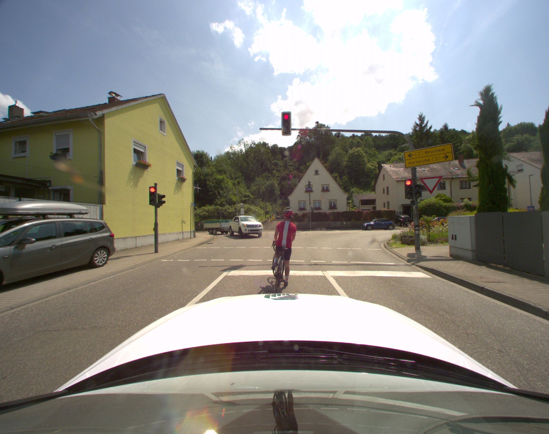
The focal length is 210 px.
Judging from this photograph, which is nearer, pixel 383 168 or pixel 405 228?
pixel 405 228

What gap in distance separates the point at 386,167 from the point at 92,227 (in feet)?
134

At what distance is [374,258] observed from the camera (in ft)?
24.9

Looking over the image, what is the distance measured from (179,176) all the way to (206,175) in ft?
90.4

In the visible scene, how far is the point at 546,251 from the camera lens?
442 centimetres

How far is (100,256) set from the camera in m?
6.95

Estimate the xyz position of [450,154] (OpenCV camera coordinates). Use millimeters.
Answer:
(7188, -2510, 8563)

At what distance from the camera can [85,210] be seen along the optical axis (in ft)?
21.9

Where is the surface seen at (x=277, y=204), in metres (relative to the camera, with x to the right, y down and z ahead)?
(-0.07, -3.07, 56.69)

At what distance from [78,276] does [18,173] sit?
9716mm

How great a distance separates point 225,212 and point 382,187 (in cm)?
2991

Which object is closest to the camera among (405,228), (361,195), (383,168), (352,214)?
(405,228)

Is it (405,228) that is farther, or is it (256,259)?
(405,228)

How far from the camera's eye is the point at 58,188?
972 centimetres

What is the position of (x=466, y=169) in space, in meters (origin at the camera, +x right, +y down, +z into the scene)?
(7.12, -1.75, 7.76)

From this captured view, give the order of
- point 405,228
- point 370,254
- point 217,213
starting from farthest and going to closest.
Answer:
point 217,213 → point 405,228 → point 370,254

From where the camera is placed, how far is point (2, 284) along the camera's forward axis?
4520 mm

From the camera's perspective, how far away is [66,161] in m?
9.89

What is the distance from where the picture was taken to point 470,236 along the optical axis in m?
6.40

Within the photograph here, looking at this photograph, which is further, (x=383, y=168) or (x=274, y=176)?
(x=274, y=176)

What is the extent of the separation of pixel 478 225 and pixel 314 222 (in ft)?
76.9

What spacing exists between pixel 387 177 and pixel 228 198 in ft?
95.4

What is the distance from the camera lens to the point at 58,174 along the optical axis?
9953 mm
